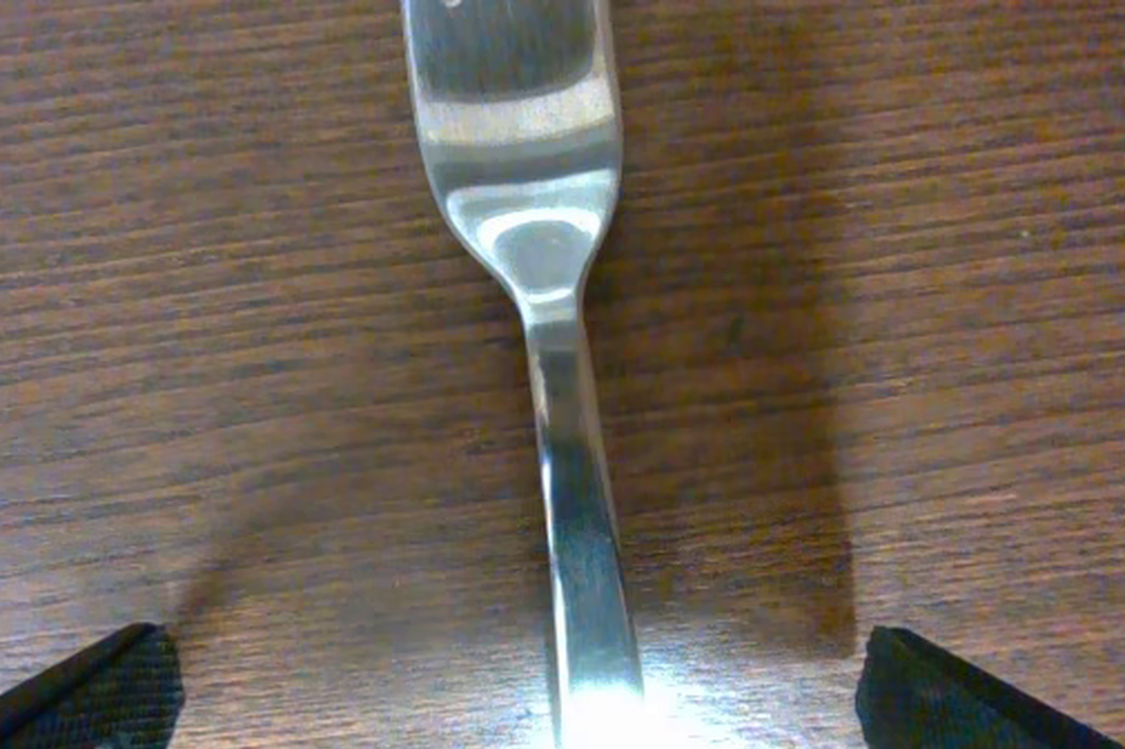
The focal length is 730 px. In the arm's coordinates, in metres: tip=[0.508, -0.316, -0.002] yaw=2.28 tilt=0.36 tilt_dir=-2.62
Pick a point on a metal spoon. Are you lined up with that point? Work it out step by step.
Metal spoon: pixel (551, 446)
Spot straight below the gripper: (506, 643)
Gap right in the image ≈ 0.006 m
Gap up in the image ≈ 0.028 m
Image right, in the arm's axes = (cos(yaw), sin(yaw)) = (cos(2.28), sin(2.28)) = (-0.651, 0.759)
Image up, in the arm's axes = (-sin(yaw), cos(yaw)) = (-0.759, -0.651)
Move = gap right × image right + gap up × image up = 0.006 × (-0.651, 0.759) + 0.028 × (-0.759, -0.651) = (-0.025, -0.014) m
Target = tip + move = (0.508, -0.316) + (-0.025, -0.014) = (0.483, -0.330) m
Distance to move = √((-0.025)² + (-0.014)²) = 0.029 m
Lined up (within 0.02 m)? 0.029 ≥ 0.02, so no
